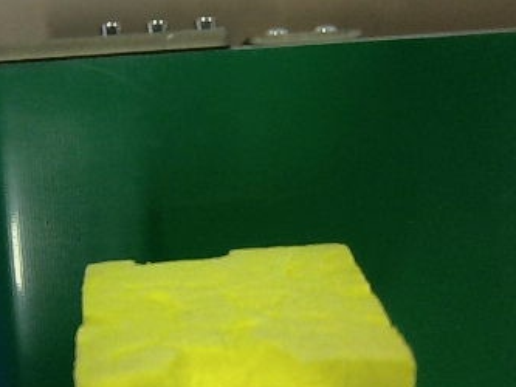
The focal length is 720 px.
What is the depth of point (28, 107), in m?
0.21
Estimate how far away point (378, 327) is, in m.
0.13
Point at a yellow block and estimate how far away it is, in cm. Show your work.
Position in the image: (239, 364)
Edges: (73, 381), (416, 381)
Span in pixels = 416 − 73 = 343 px
Physical span ≈ 5.9 cm
Depth = focal length × physical span ÷ span in pixels = 720 × 5.9 ÷ 343 = 12.4 cm
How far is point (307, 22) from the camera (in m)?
0.28
